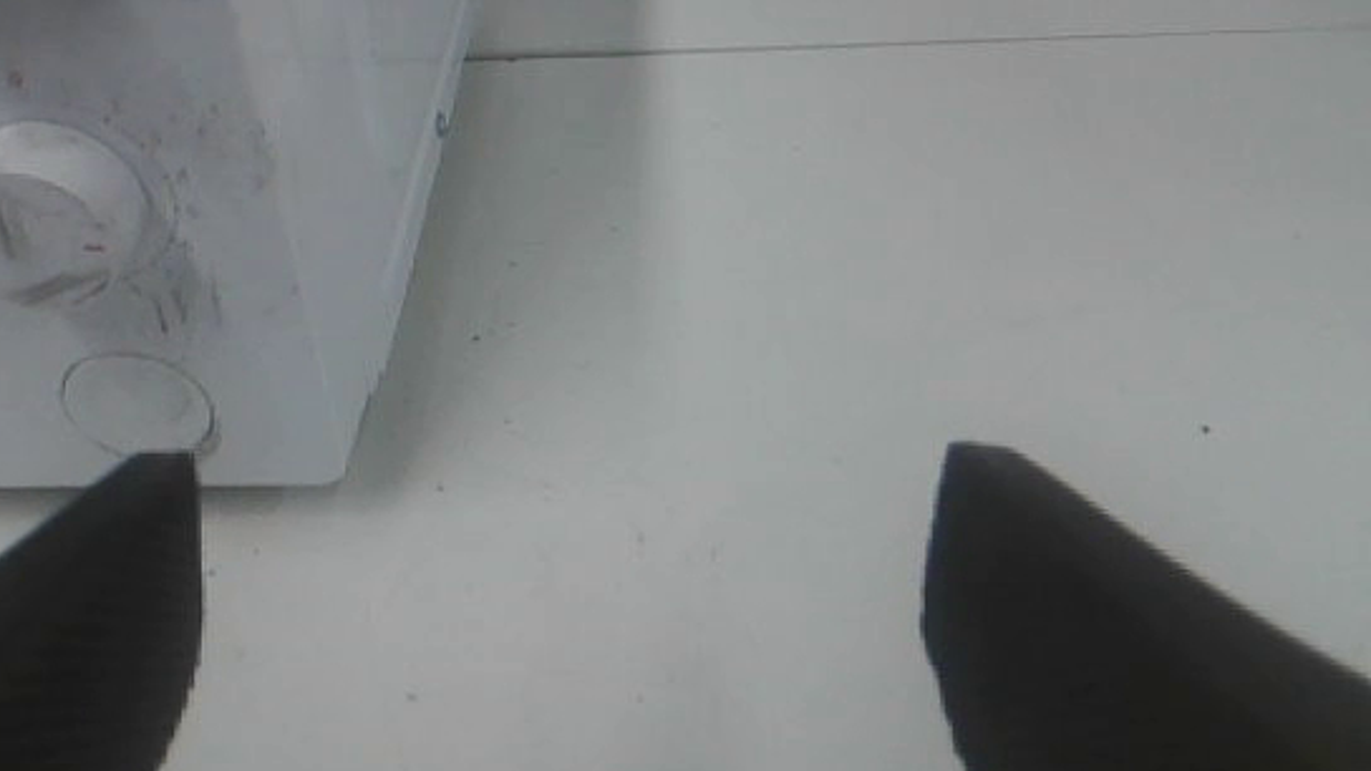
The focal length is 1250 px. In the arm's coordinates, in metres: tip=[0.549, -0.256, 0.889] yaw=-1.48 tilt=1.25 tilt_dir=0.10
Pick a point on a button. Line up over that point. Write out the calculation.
Button: pixel (134, 404)
Going straight down, the gripper lands: below the picture
Gap right in the picture ≈ -0.103 m
Gap up in the picture ≈ 0.133 m
Picture right, in the arm's axes = (cos(yaw), sin(yaw)) = (cos(-1.48), sin(-1.48)) = (0.091, -0.996)
Picture up, in the arm's axes = (-sin(yaw), cos(yaw)) = (0.996, 0.091)
Move = gap right × picture right + gap up × picture up = -0.103 × (0.091, -0.996) + 0.133 × (0.996, 0.091) = (0.123, 0.115) m
Target = tip + move = (0.549, -0.256) + (0.123, 0.115) = (0.672, -0.141) m
Length of the move = √(0.123² + 0.115²) = 0.168 m
Already lined up (within 0.02 m)? 0.168 ≥ 0.02, so no
